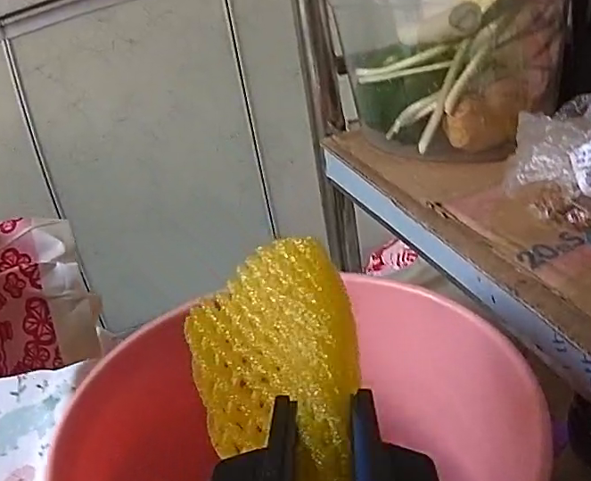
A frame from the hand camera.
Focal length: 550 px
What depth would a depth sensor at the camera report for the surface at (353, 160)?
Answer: 19.3 inches
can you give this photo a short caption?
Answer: gripper holding foam netting over a bin
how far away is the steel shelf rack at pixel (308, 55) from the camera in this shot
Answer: 20.9 inches
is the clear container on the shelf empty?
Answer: no, it has what looks like vegetables in it.
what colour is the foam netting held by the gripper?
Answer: yellow
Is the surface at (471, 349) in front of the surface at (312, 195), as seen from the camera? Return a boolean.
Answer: true
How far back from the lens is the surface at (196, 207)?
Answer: 41.2 inches
